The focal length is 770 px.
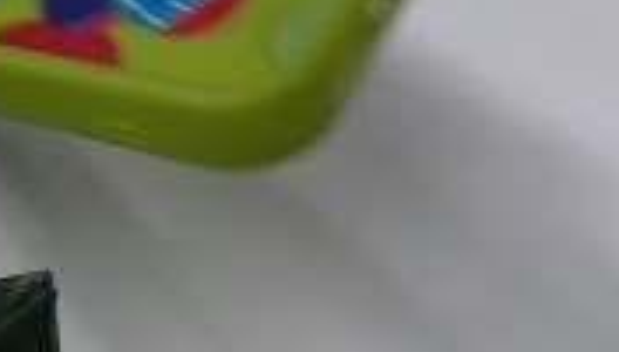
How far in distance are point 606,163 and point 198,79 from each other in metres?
0.125

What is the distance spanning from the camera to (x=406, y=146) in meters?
0.217

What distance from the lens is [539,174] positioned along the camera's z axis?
0.664 feet

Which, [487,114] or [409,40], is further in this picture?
[409,40]

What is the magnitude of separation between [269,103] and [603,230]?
4.27 inches

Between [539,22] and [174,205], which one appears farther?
[539,22]

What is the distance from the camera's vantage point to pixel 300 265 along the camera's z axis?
198 mm

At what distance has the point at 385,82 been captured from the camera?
0.768 ft

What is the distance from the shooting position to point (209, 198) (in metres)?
0.217

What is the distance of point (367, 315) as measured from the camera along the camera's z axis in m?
0.185

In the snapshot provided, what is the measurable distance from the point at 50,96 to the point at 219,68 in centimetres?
2.9

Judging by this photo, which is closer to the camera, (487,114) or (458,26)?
(487,114)

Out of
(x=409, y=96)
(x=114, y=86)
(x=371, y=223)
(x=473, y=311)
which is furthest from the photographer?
(x=409, y=96)

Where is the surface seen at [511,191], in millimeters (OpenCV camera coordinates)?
(54, 4, 200)

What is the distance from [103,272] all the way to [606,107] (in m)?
0.147

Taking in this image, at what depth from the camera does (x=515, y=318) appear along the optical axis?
0.581ft

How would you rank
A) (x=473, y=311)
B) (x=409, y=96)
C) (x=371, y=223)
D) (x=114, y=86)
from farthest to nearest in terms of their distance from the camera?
(x=409, y=96) > (x=371, y=223) > (x=473, y=311) > (x=114, y=86)

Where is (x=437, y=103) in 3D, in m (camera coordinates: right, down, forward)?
(0.038, -0.021, 0.225)

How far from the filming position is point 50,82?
128 mm

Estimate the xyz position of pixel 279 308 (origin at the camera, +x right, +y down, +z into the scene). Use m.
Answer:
(-0.007, 0.033, 0.191)

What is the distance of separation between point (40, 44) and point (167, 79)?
0.026 meters

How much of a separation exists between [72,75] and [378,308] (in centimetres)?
9.4

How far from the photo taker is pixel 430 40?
24.2cm
